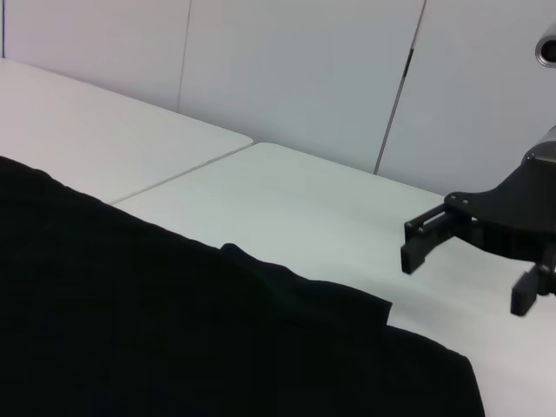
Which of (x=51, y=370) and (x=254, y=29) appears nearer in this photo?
(x=51, y=370)

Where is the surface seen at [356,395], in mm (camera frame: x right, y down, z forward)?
(56, 122, 352)

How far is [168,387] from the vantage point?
1.084ft

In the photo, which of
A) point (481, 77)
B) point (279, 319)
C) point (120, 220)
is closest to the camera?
point (279, 319)

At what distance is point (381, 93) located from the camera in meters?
0.770

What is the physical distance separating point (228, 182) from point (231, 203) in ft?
0.208

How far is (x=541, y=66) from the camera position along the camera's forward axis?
0.684 m

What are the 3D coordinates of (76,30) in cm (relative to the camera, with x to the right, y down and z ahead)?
(-35.0, -32.3, 95.6)

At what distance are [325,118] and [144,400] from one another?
58.5 cm

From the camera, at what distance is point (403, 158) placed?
79.1 centimetres

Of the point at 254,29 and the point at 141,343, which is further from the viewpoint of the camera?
the point at 254,29

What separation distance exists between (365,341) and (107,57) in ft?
2.481

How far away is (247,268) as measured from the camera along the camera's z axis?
0.458 m

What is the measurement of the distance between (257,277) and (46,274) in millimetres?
164

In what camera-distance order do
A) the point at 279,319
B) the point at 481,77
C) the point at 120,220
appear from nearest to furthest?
the point at 279,319, the point at 120,220, the point at 481,77

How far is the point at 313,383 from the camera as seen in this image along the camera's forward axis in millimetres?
356

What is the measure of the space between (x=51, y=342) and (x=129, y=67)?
0.689 metres

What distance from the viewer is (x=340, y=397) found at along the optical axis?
1.144 feet

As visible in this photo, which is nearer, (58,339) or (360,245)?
(58,339)

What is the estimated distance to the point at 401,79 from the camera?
752 mm

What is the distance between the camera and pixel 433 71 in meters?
0.735

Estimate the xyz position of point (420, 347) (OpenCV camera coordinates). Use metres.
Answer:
(0.113, 0.103, 0.403)

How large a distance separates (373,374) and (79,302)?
8.55 inches
